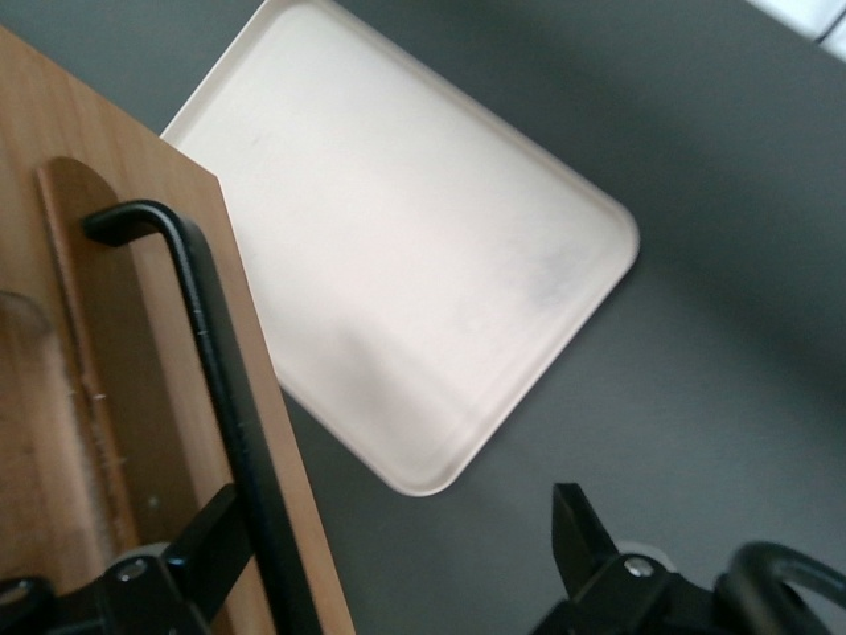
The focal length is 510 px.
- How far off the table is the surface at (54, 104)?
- 10.4 inches
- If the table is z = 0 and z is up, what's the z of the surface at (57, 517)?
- 11.4 inches
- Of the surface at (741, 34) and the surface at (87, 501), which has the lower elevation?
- the surface at (741, 34)
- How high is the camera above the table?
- 15.9 inches
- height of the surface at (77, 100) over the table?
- 10.0 inches
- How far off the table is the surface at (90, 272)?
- 10.6 inches
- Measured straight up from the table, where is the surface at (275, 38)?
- 0.0 inches
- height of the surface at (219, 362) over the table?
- 10.9 inches
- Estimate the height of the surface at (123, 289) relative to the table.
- 10.2 inches
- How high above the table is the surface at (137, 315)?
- 10.0 inches
